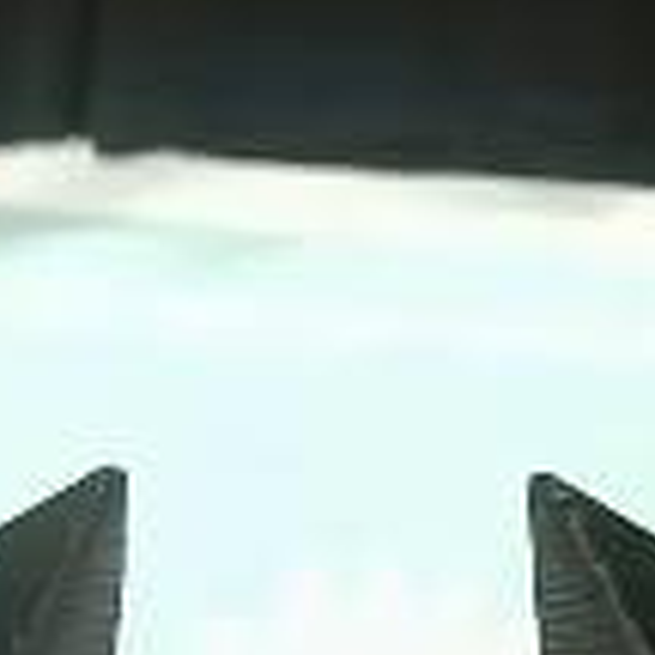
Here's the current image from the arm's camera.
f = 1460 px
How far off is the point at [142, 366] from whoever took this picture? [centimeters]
29.9 cm.
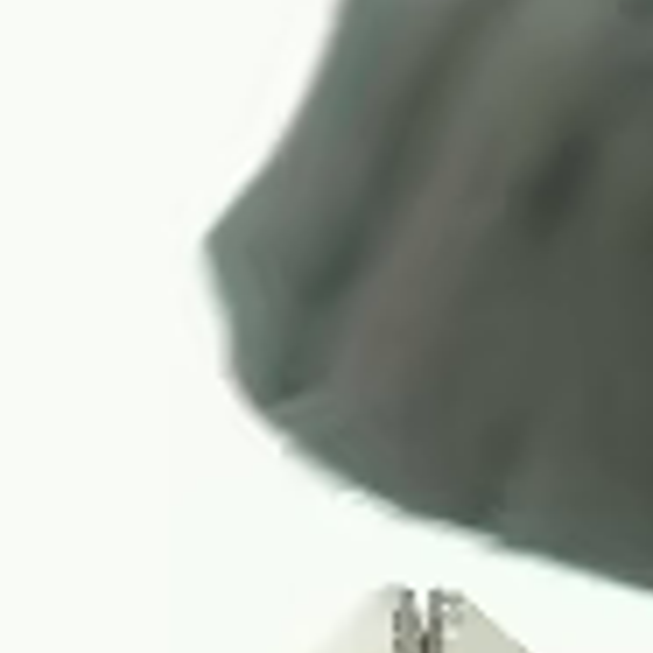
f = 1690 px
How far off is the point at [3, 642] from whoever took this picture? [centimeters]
37.1 cm.
